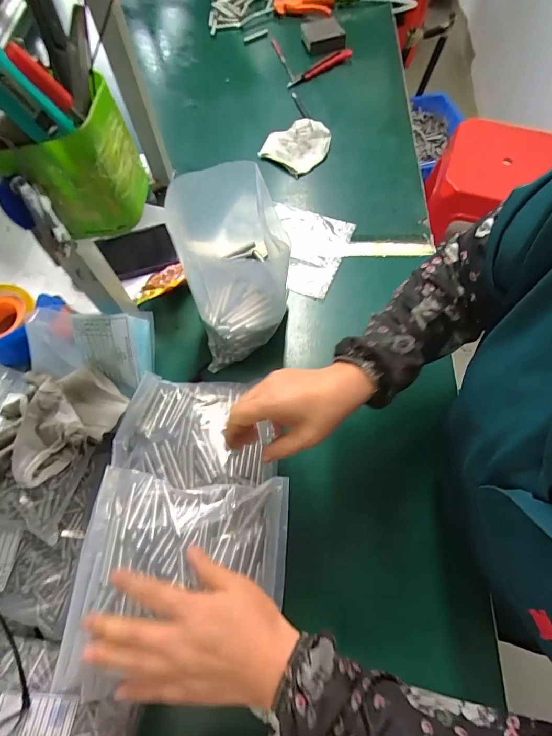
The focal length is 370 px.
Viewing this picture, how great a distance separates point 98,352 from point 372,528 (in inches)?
15.85

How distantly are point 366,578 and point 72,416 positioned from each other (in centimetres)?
38.4

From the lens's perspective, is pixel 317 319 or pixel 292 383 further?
pixel 317 319

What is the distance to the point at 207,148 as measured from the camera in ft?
2.718

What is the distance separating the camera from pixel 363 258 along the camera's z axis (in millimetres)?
568

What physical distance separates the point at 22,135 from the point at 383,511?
48.4cm

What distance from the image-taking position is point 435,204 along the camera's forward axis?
3.363 feet

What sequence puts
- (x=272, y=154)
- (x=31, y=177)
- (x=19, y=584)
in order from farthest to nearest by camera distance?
(x=272, y=154), (x=19, y=584), (x=31, y=177)

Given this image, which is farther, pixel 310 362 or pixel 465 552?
pixel 310 362

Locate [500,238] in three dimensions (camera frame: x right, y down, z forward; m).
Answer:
(0.166, -0.096, 0.269)

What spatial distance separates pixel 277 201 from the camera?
610 mm

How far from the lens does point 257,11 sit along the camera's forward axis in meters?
0.849

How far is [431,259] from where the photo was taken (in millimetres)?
345

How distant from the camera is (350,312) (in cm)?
52.8

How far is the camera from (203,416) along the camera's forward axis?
426mm

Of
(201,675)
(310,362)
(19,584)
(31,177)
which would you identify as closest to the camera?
(31,177)

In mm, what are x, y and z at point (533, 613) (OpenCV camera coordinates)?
(156, 149, 229)

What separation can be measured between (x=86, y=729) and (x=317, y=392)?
0.390 metres

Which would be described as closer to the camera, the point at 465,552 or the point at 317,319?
the point at 465,552

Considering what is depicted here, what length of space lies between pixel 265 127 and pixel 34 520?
0.843 metres

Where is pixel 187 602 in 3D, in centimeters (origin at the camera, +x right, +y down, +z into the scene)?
(-6.7, 17.7, 28.4)

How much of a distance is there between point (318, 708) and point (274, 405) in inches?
7.59

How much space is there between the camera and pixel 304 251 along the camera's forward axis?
0.568 m
